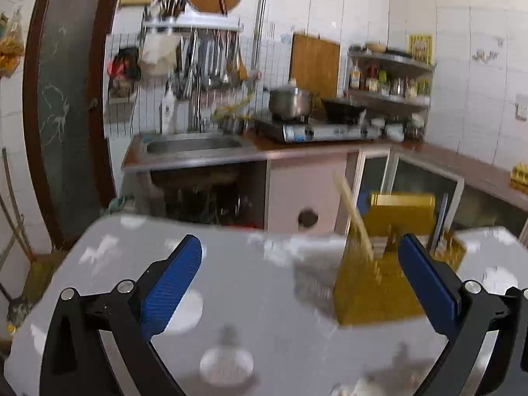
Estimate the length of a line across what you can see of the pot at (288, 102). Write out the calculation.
Physical span ~ 23.9 cm
Opposite edges: (268, 102), (312, 102)
Span in the image = 312 - 268 = 44 px
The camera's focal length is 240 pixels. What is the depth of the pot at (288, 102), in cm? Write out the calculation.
Distance = focal length * physical span / span in the image = 240 * 23.9 / 44 = 130.4 cm
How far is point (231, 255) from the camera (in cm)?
38.7
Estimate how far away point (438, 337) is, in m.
0.24
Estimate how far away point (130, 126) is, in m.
1.13
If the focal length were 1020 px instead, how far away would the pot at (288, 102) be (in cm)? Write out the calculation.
Distance = focal length * physical span / span in the image = 1020 * 23.9 / 44 = 554.0 cm
